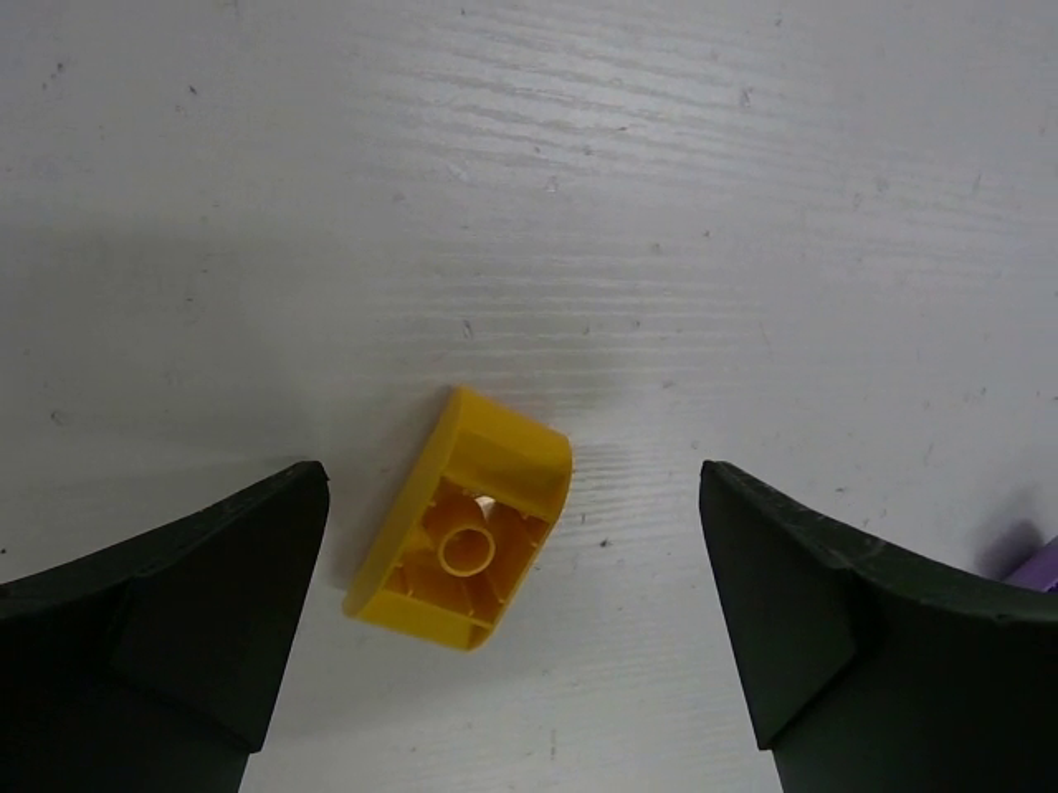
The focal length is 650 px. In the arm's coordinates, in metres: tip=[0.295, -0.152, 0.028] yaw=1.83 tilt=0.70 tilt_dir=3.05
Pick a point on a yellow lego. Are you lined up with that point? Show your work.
Yellow lego: at (480, 504)
Going straight down, the gripper lands at: (508, 476)
Gap right in the picture ≈ -0.006 m
Gap up in the picture ≈ -0.008 m
Picture right, in the arm's axes = (cos(yaw), sin(yaw)) = (cos(1.83), sin(1.83)) = (-0.256, 0.967)
Picture up, in the arm's axes = (-sin(yaw), cos(yaw)) = (-0.967, -0.256)
Move = gap right × picture right + gap up × picture up = -0.006 × (-0.256, 0.967) + (-0.008) × (-0.967, -0.256) = (0.009, -0.004) m
New position = tip + move = (0.295, -0.152) + (0.009, -0.004) = (0.304, -0.156) m
Length of the move = √(0.009² + (-0.004)²) = 0.010 m
Lined up (within 0.02 m)? 0.010 < 0.02, so yes
